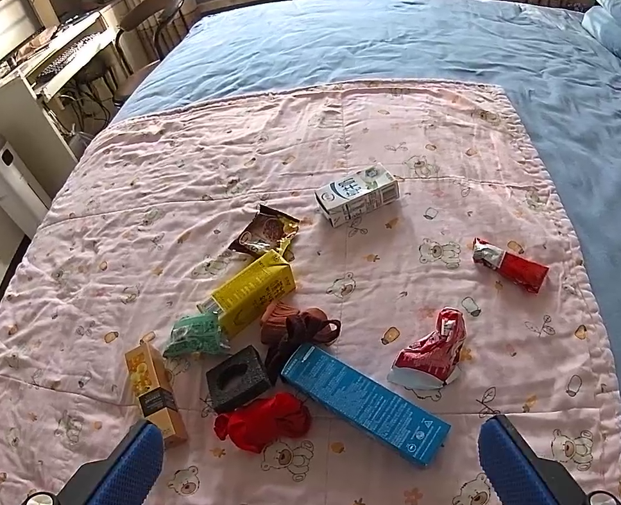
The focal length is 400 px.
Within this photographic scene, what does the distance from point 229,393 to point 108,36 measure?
190.4 cm

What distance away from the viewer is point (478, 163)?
605mm

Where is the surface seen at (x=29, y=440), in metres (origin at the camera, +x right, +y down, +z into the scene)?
(-0.416, 0.253, 0.416)

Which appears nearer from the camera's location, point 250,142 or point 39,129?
point 250,142

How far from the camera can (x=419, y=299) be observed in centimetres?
46.2

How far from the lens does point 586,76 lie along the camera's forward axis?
83.1 cm

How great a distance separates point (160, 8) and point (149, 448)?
1.819m

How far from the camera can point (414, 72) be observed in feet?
2.798

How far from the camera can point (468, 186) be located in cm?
56.8

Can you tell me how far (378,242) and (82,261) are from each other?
1.665 feet

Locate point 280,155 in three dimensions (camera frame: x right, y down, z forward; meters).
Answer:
(-0.055, -0.176, 0.695)

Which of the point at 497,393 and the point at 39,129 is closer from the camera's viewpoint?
the point at 497,393

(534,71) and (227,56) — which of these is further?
(227,56)

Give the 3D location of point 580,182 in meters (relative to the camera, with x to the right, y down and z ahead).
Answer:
(0.464, -0.140, 0.563)

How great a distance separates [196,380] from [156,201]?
0.369m

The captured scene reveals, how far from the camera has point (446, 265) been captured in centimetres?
48.6

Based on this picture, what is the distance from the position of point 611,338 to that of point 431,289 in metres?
0.254

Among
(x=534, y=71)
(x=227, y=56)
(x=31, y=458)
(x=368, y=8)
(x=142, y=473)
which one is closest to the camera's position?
(x=142, y=473)

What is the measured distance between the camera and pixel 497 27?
3.553 ft

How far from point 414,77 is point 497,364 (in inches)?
27.43

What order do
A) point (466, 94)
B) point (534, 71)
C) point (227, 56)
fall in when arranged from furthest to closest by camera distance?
1. point (227, 56)
2. point (534, 71)
3. point (466, 94)

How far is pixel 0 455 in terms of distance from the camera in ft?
1.321

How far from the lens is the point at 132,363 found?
0.434 m
